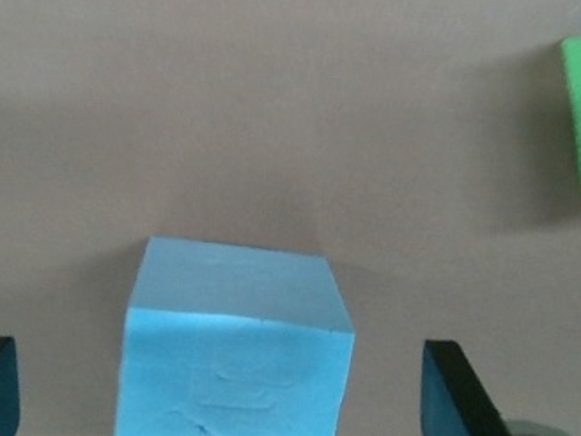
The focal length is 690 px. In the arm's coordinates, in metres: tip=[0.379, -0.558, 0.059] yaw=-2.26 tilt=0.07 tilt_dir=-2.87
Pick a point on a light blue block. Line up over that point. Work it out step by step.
Light blue block: at (240, 337)
Going straight down, the gripper lands at: (219, 363)
Offset right in the picture ≈ 0.006 m
Offset up in the picture ≈ 0.007 m
Picture right, in the arm's axes = (cos(yaw), sin(yaw)) = (cos(-2.26), sin(-2.26)) = (-0.636, -0.772)
Picture up, in the arm's axes = (-sin(yaw), cos(yaw)) = (0.772, -0.636)
Move = offset right × picture right + offset up × picture up = 0.006 × (-0.636, -0.772) + 0.007 × (0.772, -0.636) = (0.002, -0.009) m
Target = tip + move = (0.379, -0.558) + (0.002, -0.009) = (0.381, -0.567) m
Length of the move = √(0.002² + (-0.009)²) = 0.009 m
Lined up already (within 0.02 m)? 0.009 < 0.02, so yes
